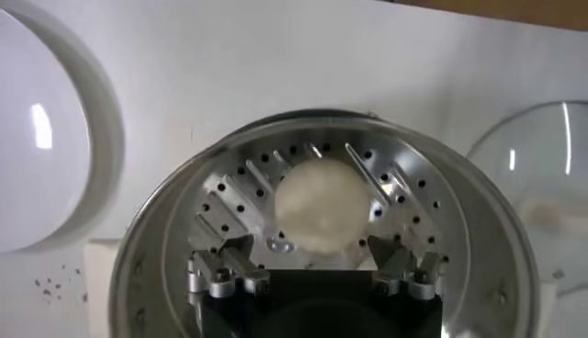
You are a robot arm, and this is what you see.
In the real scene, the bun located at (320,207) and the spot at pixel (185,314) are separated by 18 centimeters, point to point.
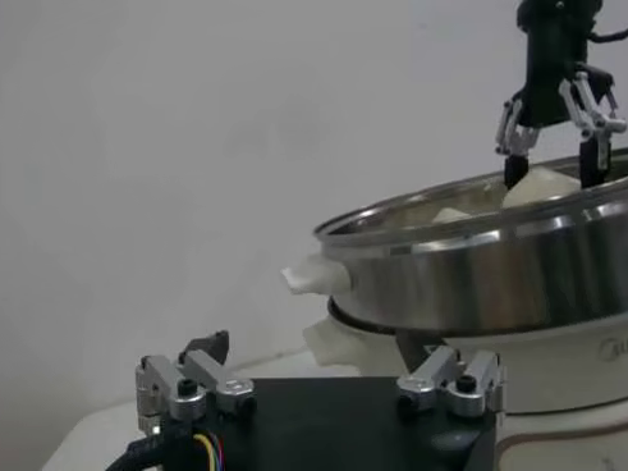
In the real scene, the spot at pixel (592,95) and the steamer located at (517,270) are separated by 22 centimeters, point to point.
